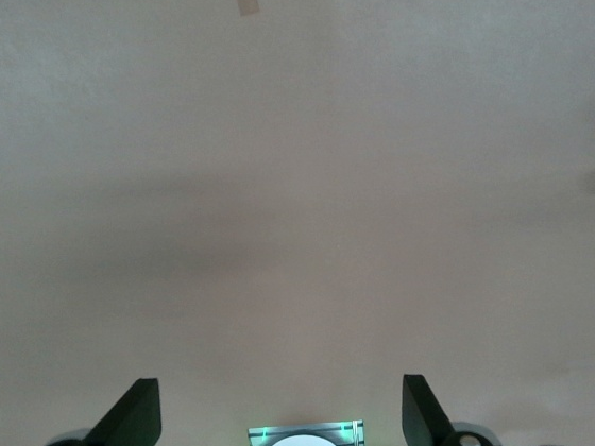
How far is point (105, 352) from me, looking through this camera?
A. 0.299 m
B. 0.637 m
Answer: B
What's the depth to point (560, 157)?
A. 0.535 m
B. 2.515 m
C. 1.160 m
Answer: A
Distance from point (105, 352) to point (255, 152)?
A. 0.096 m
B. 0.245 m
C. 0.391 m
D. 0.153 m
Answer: C
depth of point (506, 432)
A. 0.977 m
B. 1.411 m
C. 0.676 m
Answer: C
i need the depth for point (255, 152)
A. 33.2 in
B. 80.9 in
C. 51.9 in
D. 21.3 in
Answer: D
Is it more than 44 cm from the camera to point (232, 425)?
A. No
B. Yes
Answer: B
